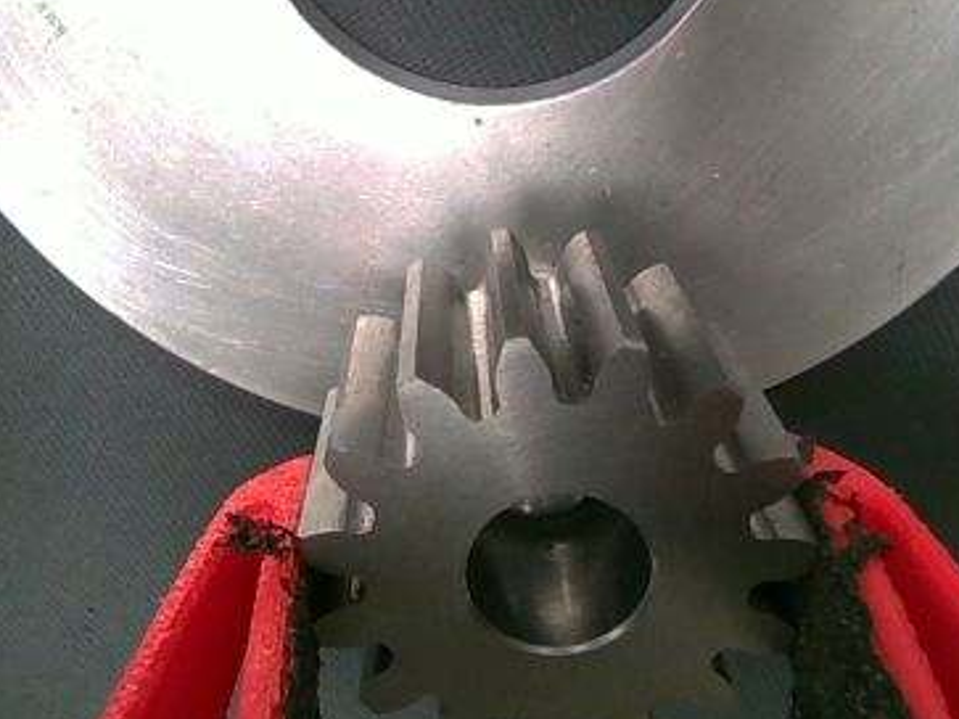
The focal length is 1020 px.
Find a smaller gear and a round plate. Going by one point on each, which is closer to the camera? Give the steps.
Smaller gear: at (476, 514), depth ≈ 7.7 cm
Round plate: at (910, 14), depth ≈ 10.7 cm
Comparison: 7.7 < 10.7
Closer: smaller gear
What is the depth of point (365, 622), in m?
0.080
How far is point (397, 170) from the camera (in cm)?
11.4
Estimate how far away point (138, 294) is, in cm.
12.4
